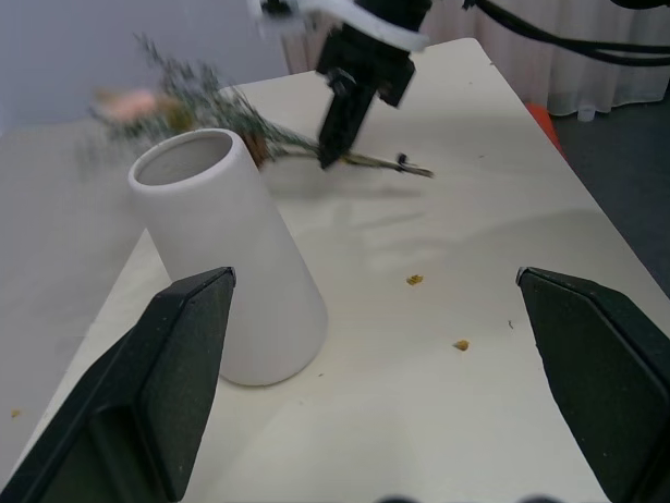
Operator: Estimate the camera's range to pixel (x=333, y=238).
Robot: ~35.5 cm
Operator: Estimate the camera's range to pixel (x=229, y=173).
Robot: ~20.1 cm
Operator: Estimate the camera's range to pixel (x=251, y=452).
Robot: ~23.6 cm
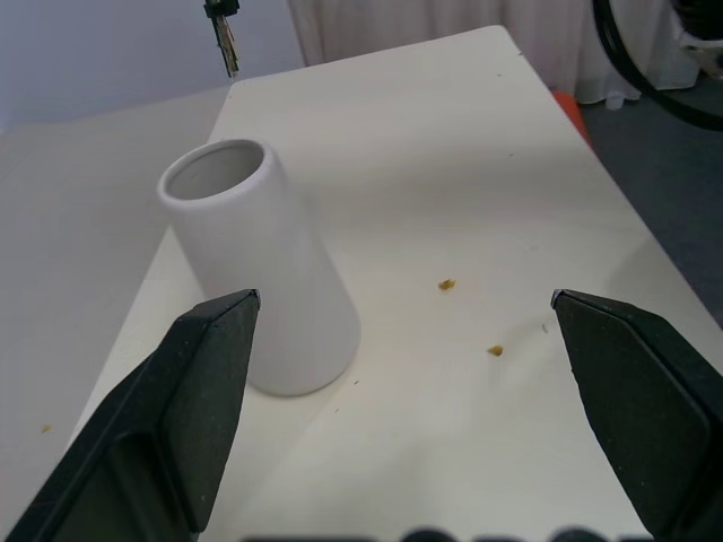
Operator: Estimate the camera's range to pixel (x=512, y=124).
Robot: ~43.6 cm
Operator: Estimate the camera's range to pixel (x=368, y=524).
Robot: ~21.1 cm
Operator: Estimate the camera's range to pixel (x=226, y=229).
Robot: ~20.5 cm
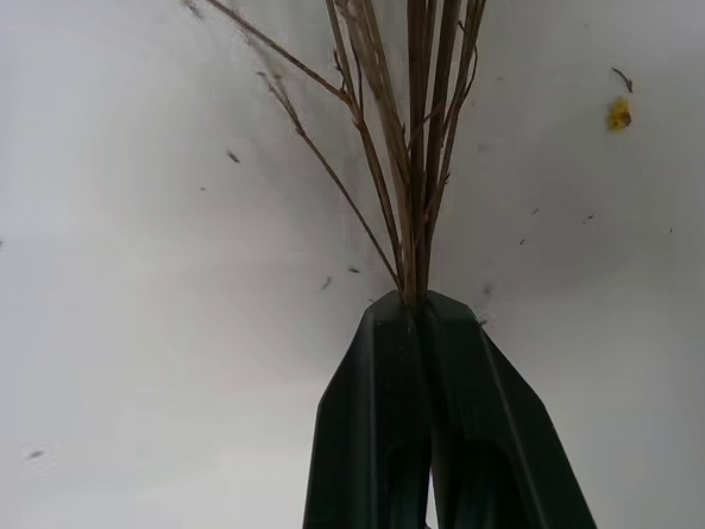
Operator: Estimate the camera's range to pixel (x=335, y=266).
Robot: ~11.4 cm
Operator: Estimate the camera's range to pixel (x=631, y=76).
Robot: ~10.6 cm
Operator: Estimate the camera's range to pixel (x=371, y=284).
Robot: ~11.3 cm
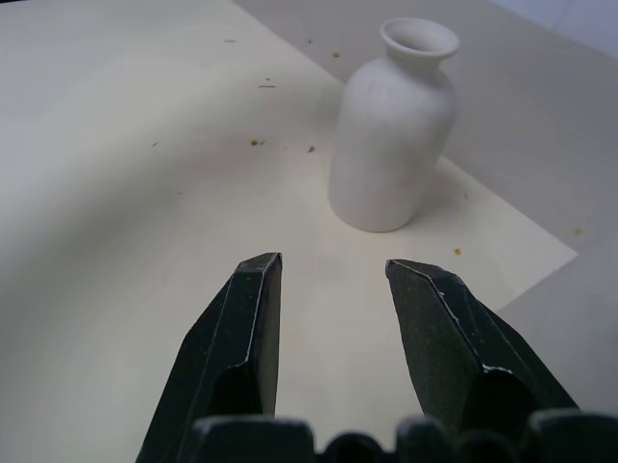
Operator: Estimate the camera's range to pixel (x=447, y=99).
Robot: ~23.0 cm
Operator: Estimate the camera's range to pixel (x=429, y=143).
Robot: ~24.1 cm
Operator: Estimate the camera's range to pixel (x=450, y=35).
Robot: ~22.6 cm
